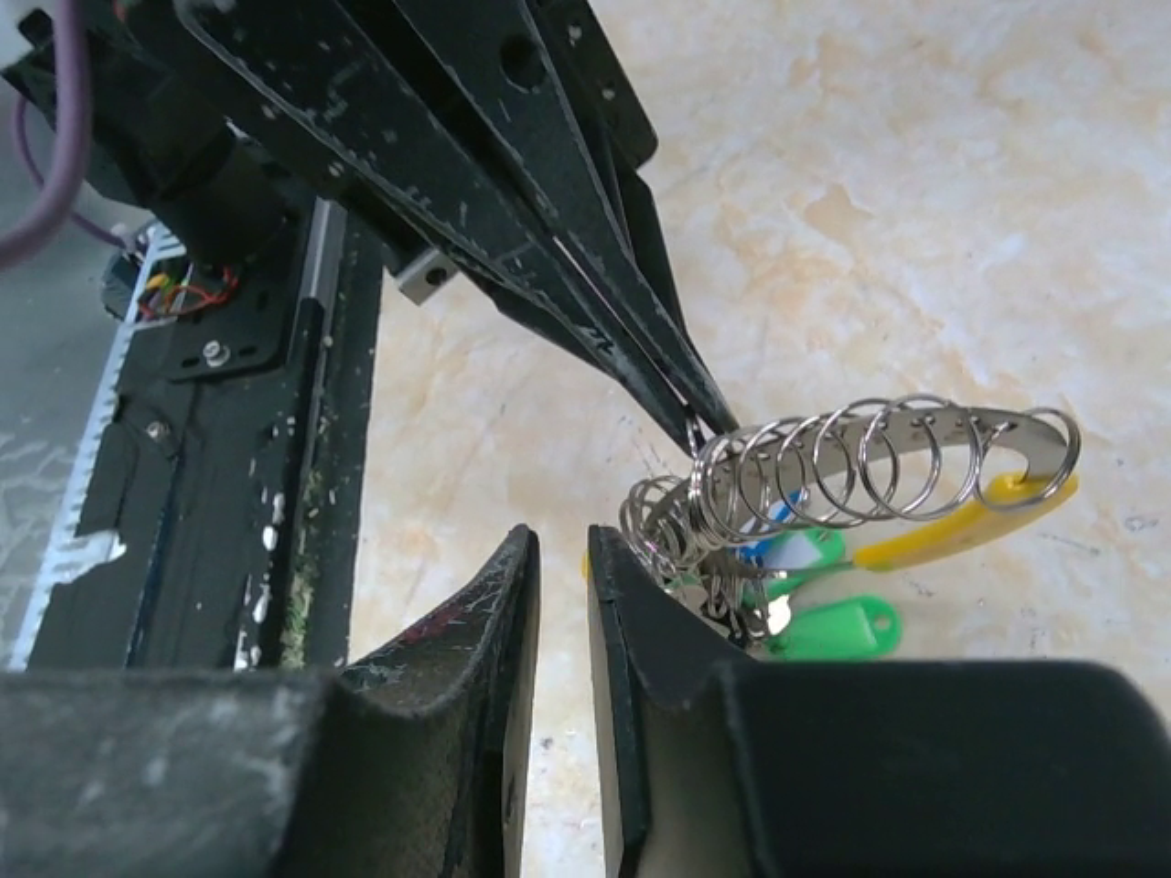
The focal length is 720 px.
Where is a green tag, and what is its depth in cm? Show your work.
Pixel: (851, 630)
Opposite edges: (785, 628), (901, 628)
Size in the image = 901 − 785 = 116 px
Real size ≈ 4.0 cm
Depth = focal length × real size ÷ size in the image = 720 × 4.0 ÷ 116 = 24.8 cm
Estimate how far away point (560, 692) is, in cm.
27.3
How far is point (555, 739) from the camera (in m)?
0.266
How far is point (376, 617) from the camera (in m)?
0.305
